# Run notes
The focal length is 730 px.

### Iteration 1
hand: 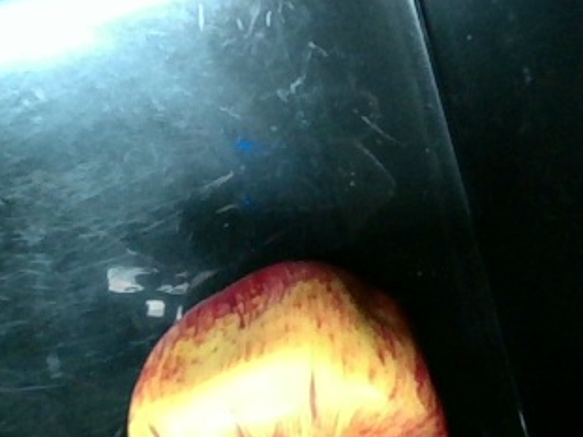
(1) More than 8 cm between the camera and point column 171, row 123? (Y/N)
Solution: Y.
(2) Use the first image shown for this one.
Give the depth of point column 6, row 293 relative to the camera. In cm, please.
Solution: 18.9 cm.

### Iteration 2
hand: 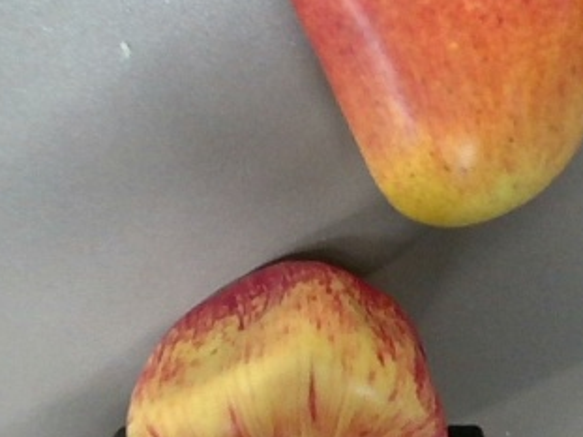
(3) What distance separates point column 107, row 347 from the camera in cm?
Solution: 18.9 cm.
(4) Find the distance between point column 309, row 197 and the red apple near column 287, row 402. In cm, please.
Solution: 6.3 cm.

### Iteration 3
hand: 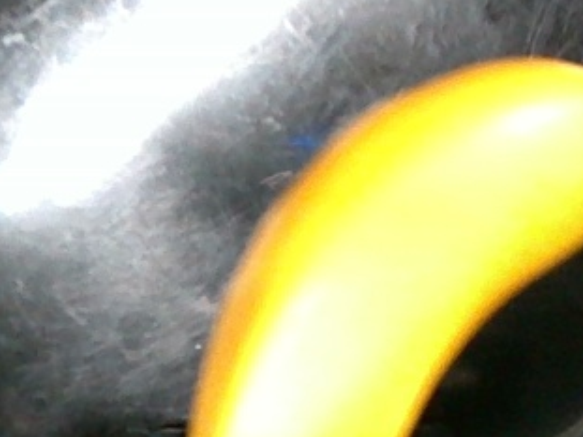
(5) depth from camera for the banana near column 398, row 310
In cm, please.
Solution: 10.8 cm.
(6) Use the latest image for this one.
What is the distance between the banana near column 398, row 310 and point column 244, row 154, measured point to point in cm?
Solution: 5.3 cm.
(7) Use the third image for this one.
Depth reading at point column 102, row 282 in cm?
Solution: 15.1 cm.
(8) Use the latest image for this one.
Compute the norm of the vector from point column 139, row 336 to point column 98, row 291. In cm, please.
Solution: 1.2 cm.
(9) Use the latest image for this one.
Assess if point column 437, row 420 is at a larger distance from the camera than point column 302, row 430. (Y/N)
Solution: Y.
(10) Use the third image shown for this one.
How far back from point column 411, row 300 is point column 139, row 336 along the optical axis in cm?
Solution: 4.5 cm.
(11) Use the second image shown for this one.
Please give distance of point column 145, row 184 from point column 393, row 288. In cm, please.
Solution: 6.7 cm.
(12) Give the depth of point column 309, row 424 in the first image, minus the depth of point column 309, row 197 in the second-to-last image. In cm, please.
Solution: -5.2 cm.
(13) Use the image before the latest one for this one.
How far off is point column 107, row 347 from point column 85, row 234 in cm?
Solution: 3.0 cm.
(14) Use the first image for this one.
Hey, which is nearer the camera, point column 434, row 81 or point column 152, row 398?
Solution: Point column 152, row 398.
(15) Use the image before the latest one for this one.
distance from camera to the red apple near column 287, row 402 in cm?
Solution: 12.8 cm.
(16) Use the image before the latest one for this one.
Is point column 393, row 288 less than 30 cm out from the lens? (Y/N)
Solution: Y.
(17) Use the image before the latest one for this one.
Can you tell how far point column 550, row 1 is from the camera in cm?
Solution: 11.5 cm.
